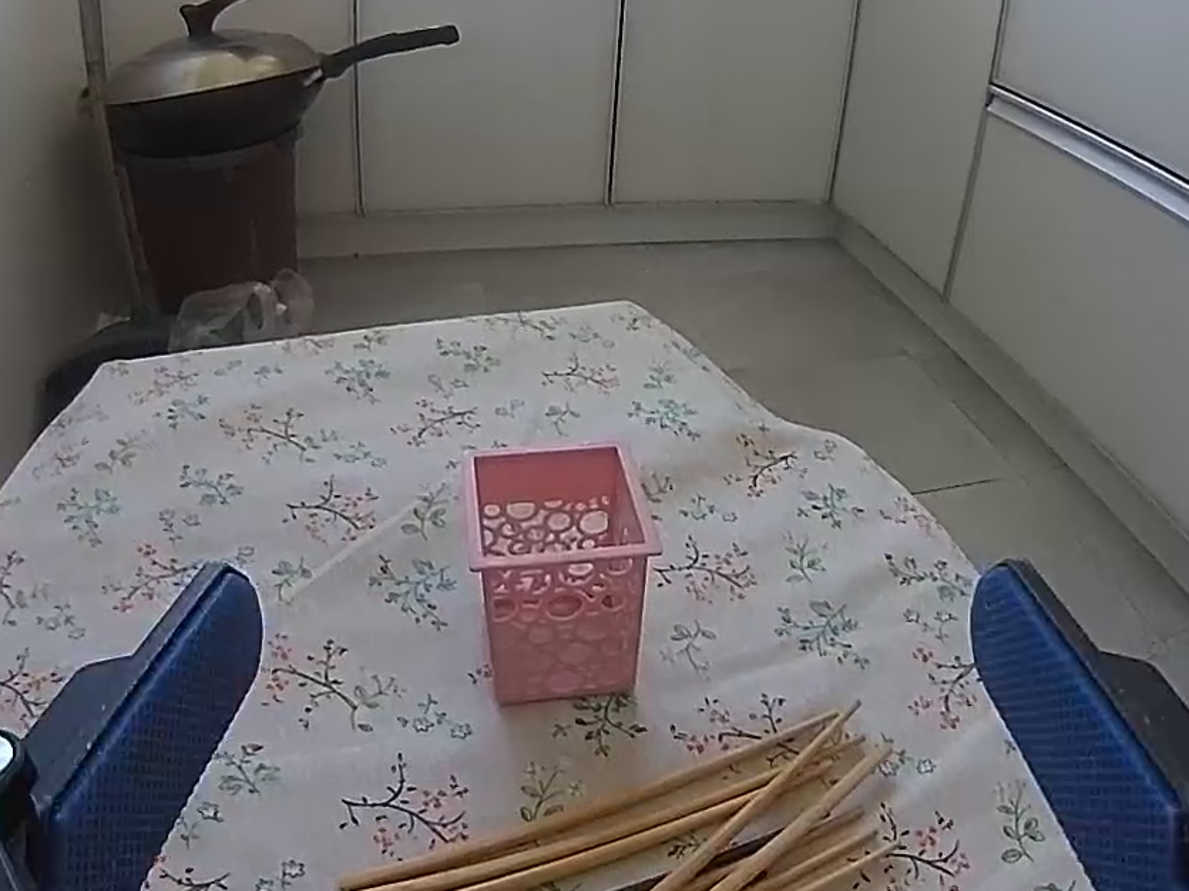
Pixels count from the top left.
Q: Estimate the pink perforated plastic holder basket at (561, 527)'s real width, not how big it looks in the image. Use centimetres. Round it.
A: 7 cm
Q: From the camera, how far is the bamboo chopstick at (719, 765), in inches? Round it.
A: 14 in
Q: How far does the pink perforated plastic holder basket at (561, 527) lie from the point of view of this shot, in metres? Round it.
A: 0.41 m
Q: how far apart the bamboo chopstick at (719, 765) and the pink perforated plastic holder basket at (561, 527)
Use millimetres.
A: 136 mm
